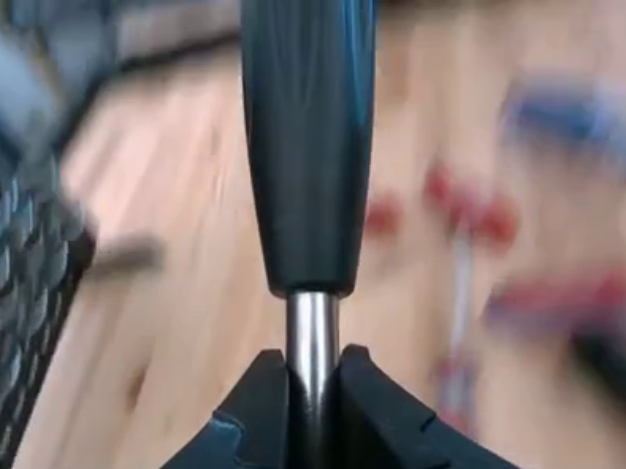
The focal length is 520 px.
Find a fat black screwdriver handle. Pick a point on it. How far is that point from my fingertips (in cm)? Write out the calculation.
Where the fingertips would meet: pixel (315, 379), depth ≈ 11.0 cm
Fat black screwdriver handle: pixel (306, 37), depth ≈ 9.4 cm
Ahead = object depth - fingertip depth = 9.4 - 11.0 = -1.6 cm
Right of the fingertips ≈ -0.3 cm
Down from the fingertips ≈ -6.6 cm
Straight-line distance = √(ahead² + right² + down²) = √((-1.6)² + (-0.3)² + (-6.6)²) = 6.8 cm
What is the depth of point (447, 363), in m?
0.28
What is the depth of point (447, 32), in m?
0.49
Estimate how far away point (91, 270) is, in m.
0.45
